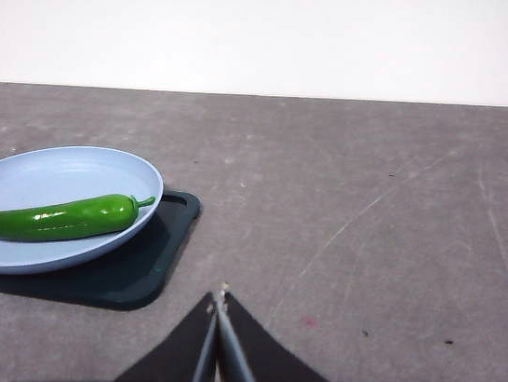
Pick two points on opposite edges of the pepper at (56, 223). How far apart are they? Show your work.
True size ≈ 3.0 cm
Edges: (54, 205), (58, 241)
Size in pixels = √((58 − 54)² + (241 − 205)²) = 36 px
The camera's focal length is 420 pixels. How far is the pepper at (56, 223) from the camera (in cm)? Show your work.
Depth = focal length × true size / size in pixels = 420 × 3.0 / 36 = 35.0 cm
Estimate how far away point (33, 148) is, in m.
0.539
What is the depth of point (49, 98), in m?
0.714
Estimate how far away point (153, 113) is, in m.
0.653
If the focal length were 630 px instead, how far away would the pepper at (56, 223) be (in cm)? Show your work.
Depth = focal length × true size / size in pixels = 630 × 3.0 / 36 = 52.5 cm
